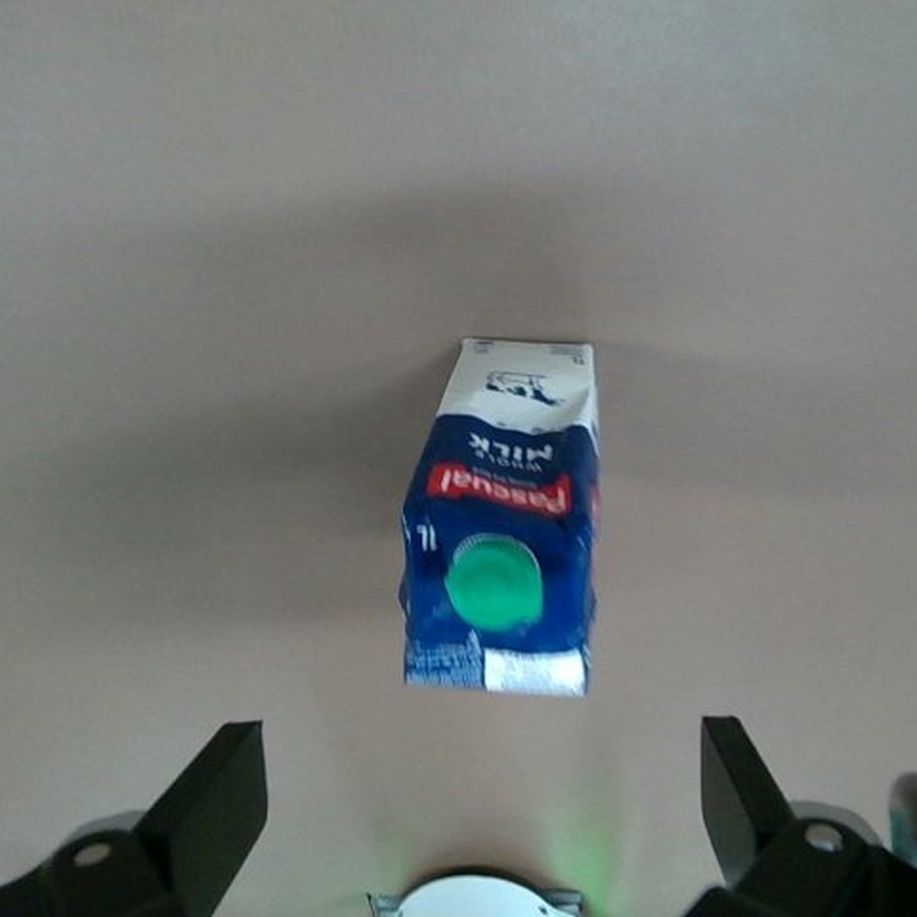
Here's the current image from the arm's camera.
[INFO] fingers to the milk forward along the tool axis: 97 mm.
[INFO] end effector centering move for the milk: Right: 1 mm; up: 16 mm.
